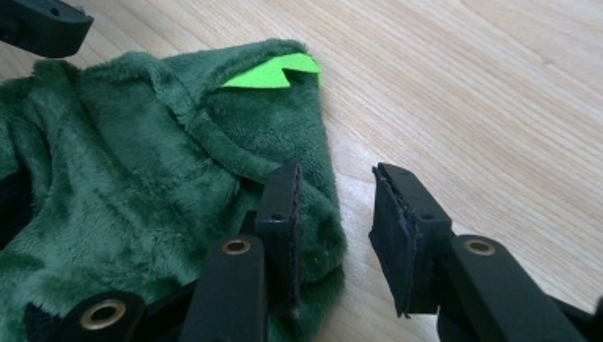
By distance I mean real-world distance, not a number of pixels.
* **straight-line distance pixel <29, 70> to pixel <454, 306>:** 0.225 m
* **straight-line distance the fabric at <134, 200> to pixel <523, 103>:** 0.158 m
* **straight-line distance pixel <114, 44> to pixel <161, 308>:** 0.167 m
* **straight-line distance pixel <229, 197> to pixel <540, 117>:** 0.127 m
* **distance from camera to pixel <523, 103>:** 0.139 m
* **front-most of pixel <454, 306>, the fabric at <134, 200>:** Pixel <454, 306>
